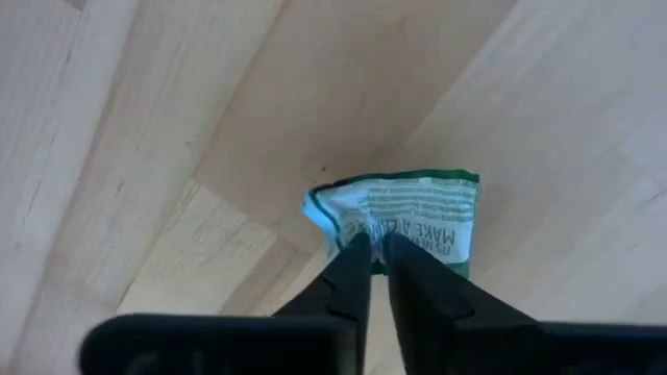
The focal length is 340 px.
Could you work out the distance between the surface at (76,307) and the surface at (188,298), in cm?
4.1 centimetres
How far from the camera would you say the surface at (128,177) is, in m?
0.095 metres
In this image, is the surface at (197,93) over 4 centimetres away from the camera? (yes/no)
Yes
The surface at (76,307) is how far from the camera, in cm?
11.5 centimetres
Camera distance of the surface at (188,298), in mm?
110 millimetres
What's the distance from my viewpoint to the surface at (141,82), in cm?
8.5 centimetres
